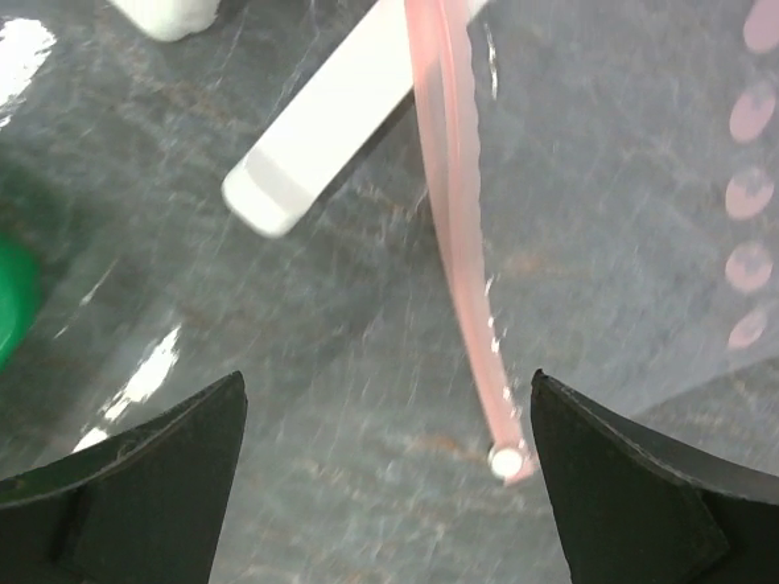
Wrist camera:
Compared with the fingertips, the pink strip @ (441, 52) sits off to the side by 2.1 centimeters to the right.
The pink strip @ (441, 52) lies ahead of the gripper tips, along the gripper axis, by 12.1 centimeters.
